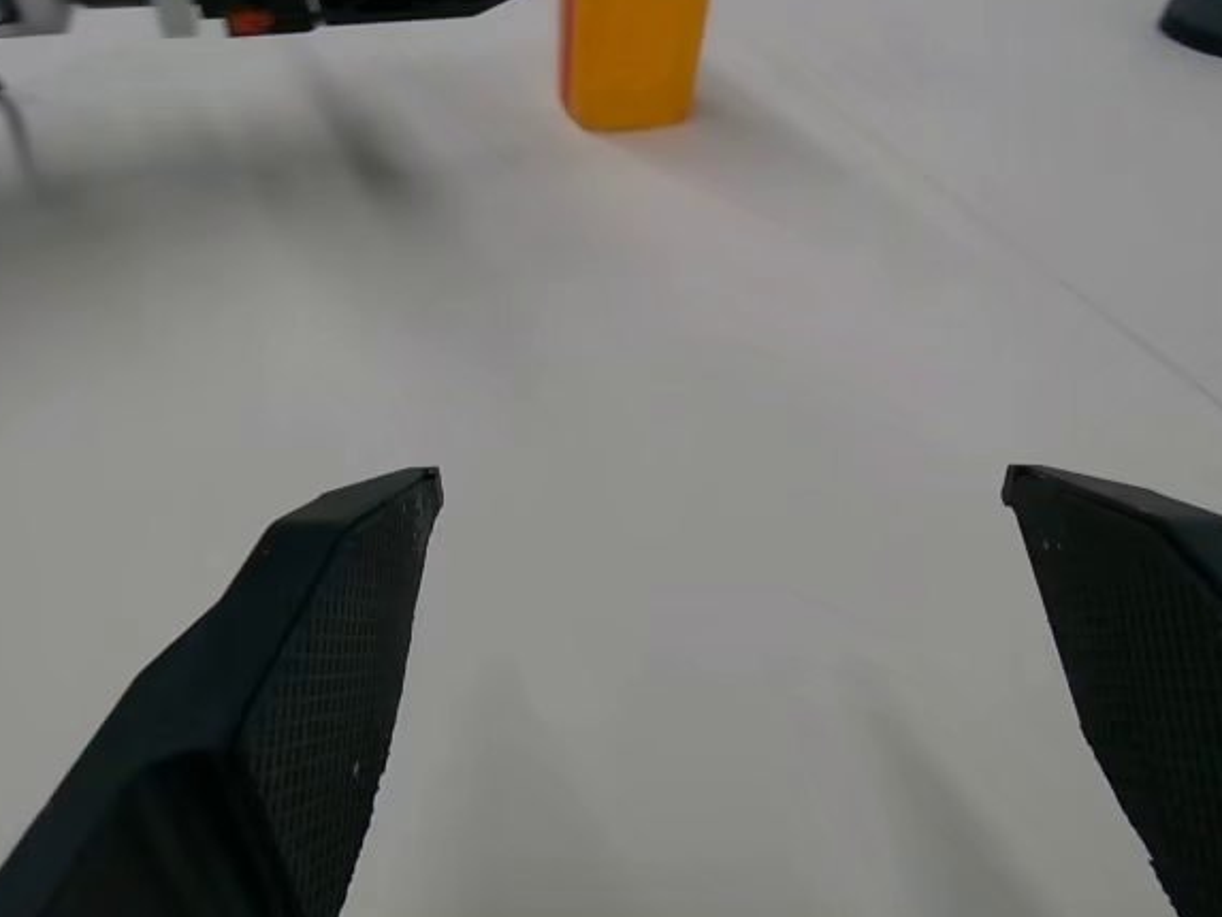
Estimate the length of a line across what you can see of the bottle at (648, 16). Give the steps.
Physical size ≈ 6.1 cm
Opposite edges: (560, 15), (707, 17)
Size in the image = √((707 − 560)² + (17 − 15)²) = 147 px
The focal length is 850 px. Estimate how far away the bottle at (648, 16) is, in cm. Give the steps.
Depth = focal length × physical size ÷ size in the image = 850 × 6.1 ÷ 147 = 35.3 cm
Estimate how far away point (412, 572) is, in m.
0.10
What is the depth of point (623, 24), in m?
0.34
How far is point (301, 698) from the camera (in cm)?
6.4
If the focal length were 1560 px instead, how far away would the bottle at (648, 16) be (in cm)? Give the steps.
Depth = focal length × physical size ÷ size in the image = 1560 × 6.1 ÷ 147 = 64.7 cm
